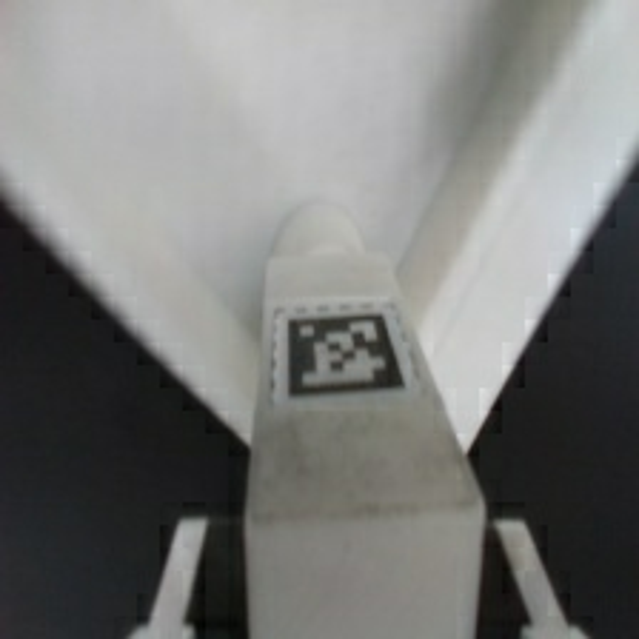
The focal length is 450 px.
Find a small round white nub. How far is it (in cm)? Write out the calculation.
Pixel: (315, 229)
Endpoints: (279, 231), (356, 227)
Size in pixels = √((356 − 279)² + (231 − 227)²) = 77 px
Real size ≈ 2.4 cm
Depth = focal length × real size ÷ size in pixels = 450 × 2.4 ÷ 77 = 14.0 cm
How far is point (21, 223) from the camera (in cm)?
13.2
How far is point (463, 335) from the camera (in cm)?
12.7
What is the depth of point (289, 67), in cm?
13.1
